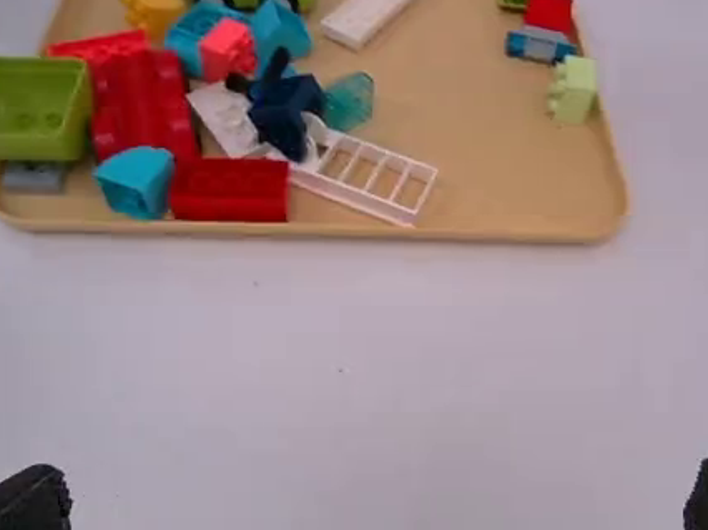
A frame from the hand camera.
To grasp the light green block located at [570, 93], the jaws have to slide right.
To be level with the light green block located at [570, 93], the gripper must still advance 0.357 m.
